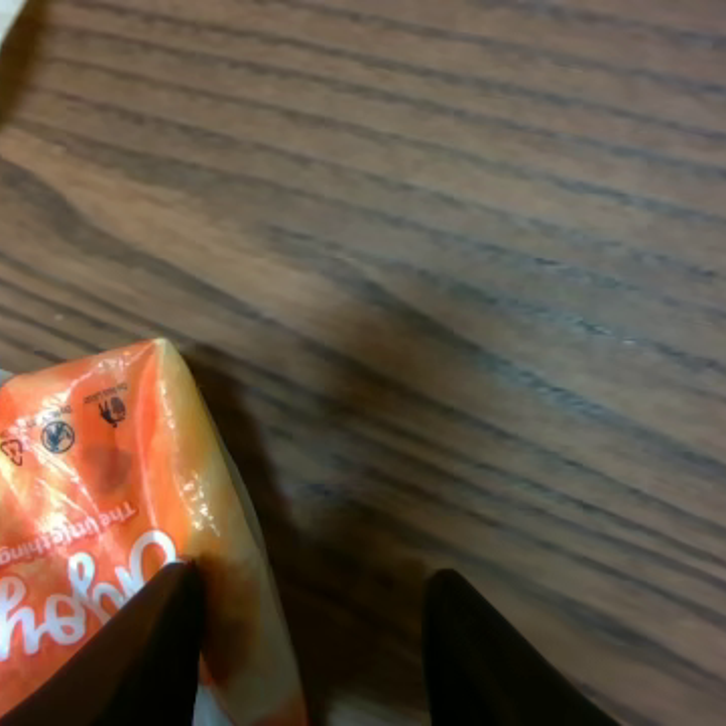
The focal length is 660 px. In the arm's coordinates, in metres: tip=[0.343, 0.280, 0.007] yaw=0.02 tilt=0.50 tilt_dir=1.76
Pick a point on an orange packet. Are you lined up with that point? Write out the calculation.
Orange packet: pixel (23, 493)
Going straight down, the gripper lands at: (327, 573)
Error right in the image ≈ -0.045 m
Error up in the image ≈ 0.015 m
Image right, in the arm's axes = (cos(yaw), sin(yaw)) = (cos(0.02), sin(0.02)) = (1.000, 0.020)
Image up, in the arm's axes = (-sin(yaw), cos(yaw)) = (-0.020, 1.000)
Move = error right · image right + error up · image up = -0.045 · (1.000, 0.020) + 0.015 · (-0.020, 1.000) = (-0.045, 0.014) m
Goal = tip + move = (0.343, 0.280) + (-0.045, 0.014) = (0.298, 0.294) m
Distance to move = √((-0.045)² + 0.014²) = 0.047 m
Lined up (within 0.02 m)? 0.047 ≥ 0.02, so no
